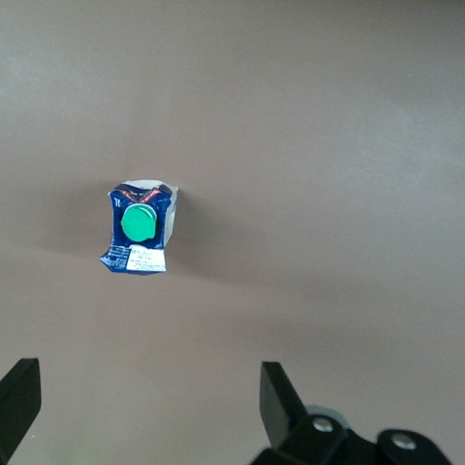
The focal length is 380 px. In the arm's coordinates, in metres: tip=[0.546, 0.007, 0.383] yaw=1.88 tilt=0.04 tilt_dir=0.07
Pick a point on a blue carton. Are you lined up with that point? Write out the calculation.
Blue carton: at (142, 203)
Spot straight below the gripper: (167, 265)
Offset right in the picture ≈ -0.021 m
Offset up in the picture ≈ 0.058 m
Picture right, in the arm's axes = (cos(yaw), sin(yaw)) = (cos(1.88), sin(1.88)) = (-0.304, 0.953)
Picture up, in the arm's axes = (-sin(yaw), cos(yaw)) = (-0.953, -0.304)
Move = offset right × picture right + offset up × picture up = -0.021 × (-0.304, 0.953) + 0.058 × (-0.953, -0.304) = (-0.049, -0.038) m
Goal = tip + move = (0.546, 0.007) + (-0.049, -0.038) = (0.497, -0.031) m
Length of the move = √((-0.049)² + (-0.038)²) = 0.062 m
Lined up (within 0.02 m)? 0.062 ≥ 0.02, so no
